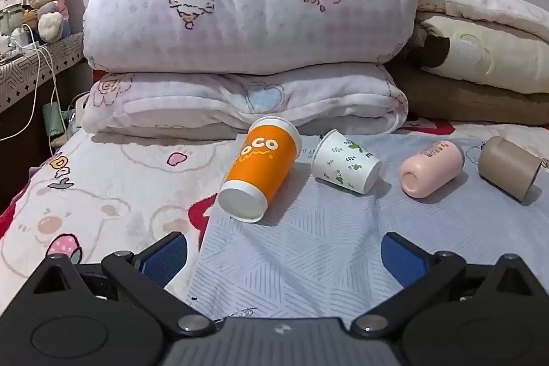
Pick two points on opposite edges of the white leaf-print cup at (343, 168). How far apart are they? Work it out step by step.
Physical span ~ 6.6 cm
Endpoints: (333, 184), (359, 144)
Span in the image = sqrt((359 - 333)**2 + (184 - 144)**2) = 48 px
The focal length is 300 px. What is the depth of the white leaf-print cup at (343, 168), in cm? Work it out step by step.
Distance = focal length * physical span / span in the image = 300 * 6.6 / 48 = 41.2 cm
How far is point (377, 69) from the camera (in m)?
0.560
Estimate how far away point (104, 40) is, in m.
0.443
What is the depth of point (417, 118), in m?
0.692
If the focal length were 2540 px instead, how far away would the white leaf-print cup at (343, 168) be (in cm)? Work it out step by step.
Distance = focal length * physical span / span in the image = 2540 * 6.6 / 48 = 349.2 cm
